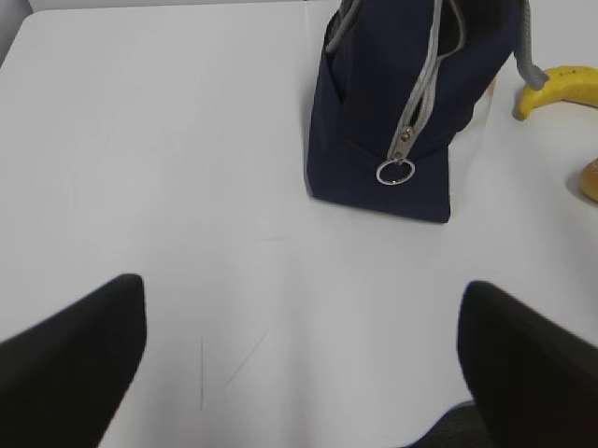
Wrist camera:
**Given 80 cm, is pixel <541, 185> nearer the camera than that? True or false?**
True.

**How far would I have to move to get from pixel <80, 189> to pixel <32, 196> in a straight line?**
I get 4.9 cm.

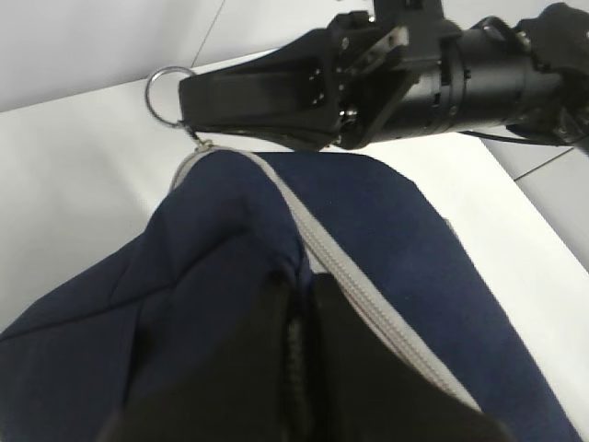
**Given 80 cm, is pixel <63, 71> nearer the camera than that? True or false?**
True.

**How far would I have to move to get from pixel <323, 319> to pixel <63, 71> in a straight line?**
I get 36.8 cm.

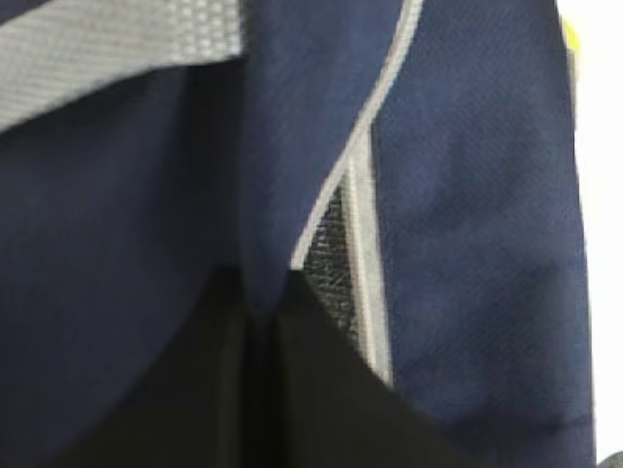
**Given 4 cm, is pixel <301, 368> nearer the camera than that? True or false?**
False.

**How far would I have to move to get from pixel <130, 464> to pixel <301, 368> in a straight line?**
I get 2.7 cm.

